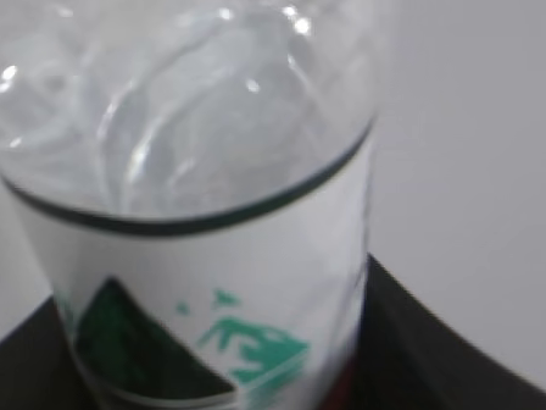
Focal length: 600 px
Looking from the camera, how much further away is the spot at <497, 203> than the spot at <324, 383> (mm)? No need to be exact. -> about 226mm
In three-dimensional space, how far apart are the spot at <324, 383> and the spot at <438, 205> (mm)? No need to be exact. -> about 251mm
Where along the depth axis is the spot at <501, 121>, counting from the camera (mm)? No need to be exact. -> about 319mm
